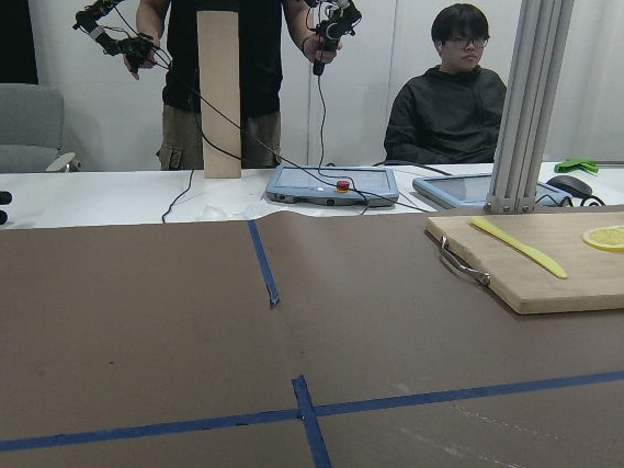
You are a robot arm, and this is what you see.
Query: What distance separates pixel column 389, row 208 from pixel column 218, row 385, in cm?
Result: 78.3 cm.
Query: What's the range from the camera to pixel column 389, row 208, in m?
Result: 1.112 m.
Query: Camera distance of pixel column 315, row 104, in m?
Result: 2.615 m.
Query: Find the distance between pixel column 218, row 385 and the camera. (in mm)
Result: 386 mm.
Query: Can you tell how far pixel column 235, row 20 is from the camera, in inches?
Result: 46.5 in.
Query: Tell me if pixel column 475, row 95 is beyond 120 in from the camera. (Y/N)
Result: N.
